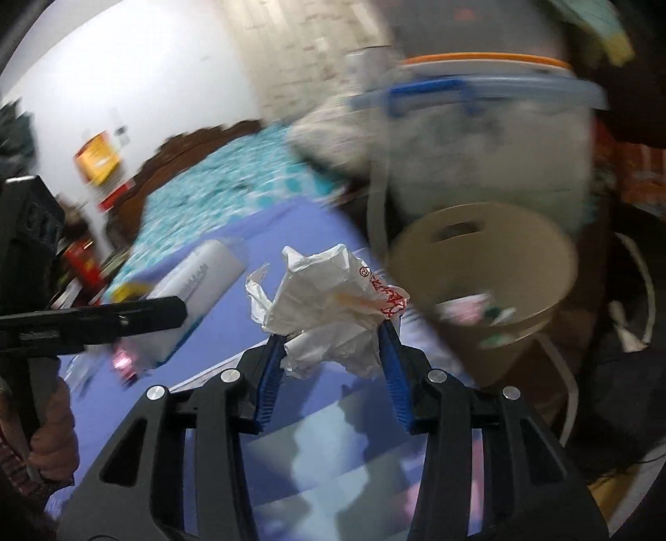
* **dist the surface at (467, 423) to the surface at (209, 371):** 24.5 centimetres
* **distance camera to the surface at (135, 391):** 22.7 centimetres
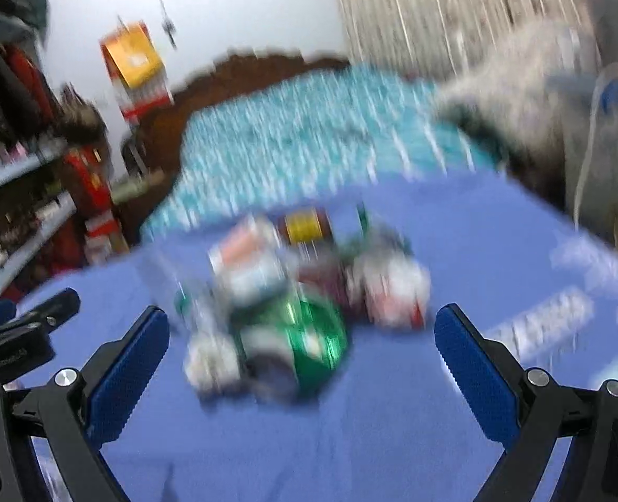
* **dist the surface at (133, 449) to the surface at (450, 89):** 89.2 centimetres
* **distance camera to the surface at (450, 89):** 67.6 centimetres
